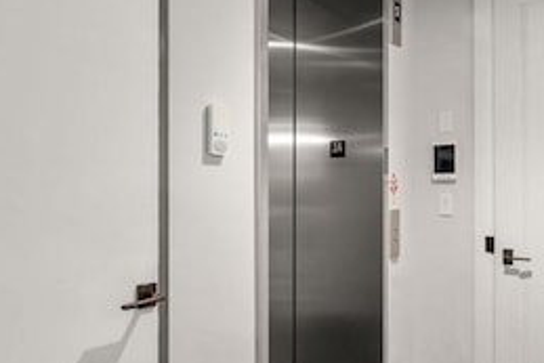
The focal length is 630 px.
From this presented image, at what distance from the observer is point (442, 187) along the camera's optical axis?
370cm

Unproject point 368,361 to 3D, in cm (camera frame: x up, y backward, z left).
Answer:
(-101, -347, -54)

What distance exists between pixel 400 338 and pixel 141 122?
7.60 ft

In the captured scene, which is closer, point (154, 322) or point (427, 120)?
point (154, 322)

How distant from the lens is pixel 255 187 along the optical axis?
237cm

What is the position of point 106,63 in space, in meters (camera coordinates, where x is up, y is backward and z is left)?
(0.32, -1.76, 0.45)

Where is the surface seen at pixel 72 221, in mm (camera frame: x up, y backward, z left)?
(-106, -1659, 516)

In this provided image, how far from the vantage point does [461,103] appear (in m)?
3.66

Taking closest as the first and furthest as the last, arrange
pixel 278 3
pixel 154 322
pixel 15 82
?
pixel 15 82, pixel 154 322, pixel 278 3

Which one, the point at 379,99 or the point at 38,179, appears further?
the point at 379,99

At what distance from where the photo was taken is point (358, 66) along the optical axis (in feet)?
11.6

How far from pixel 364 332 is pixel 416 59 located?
166 centimetres

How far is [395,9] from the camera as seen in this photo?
361 cm

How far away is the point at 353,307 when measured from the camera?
3.53 metres

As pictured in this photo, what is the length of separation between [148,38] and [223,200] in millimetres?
617

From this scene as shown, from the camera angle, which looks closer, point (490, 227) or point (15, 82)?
point (15, 82)

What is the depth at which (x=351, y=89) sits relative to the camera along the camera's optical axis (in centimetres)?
355

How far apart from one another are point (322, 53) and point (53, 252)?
2.32 m

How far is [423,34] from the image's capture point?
381 centimetres

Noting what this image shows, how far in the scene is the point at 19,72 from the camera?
154cm

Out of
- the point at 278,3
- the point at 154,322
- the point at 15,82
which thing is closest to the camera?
the point at 15,82

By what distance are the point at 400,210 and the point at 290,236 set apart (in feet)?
2.21

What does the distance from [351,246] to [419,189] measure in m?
0.59
